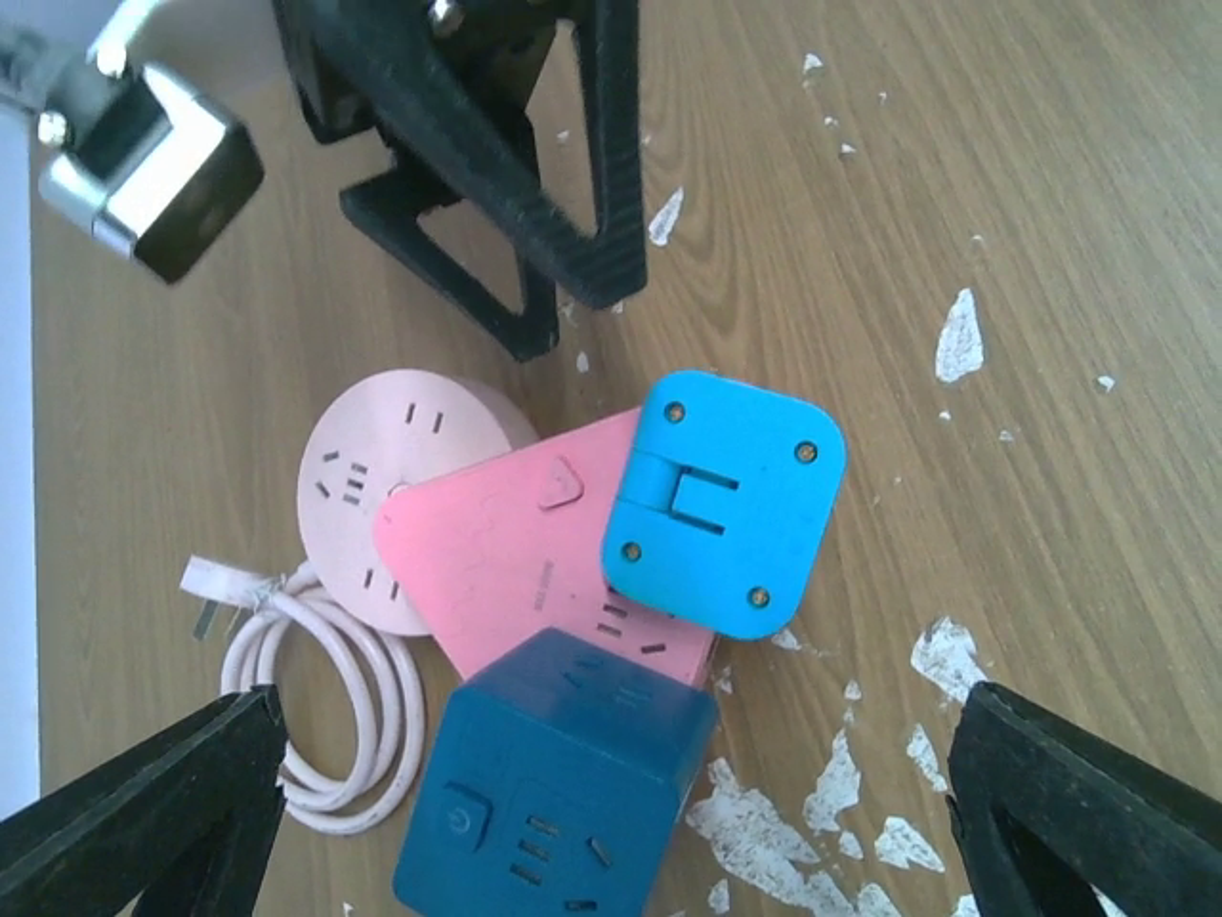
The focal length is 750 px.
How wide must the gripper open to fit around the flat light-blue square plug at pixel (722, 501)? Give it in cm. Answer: 5.5 cm
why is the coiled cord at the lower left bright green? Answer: it isn't green, the coiled cord is a pale pinkish white.
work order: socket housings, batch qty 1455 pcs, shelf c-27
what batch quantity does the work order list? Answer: 1455 pcs
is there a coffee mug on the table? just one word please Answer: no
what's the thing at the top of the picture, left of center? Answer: it's a black mechanical gripper or claw with open, frame-like fingers.
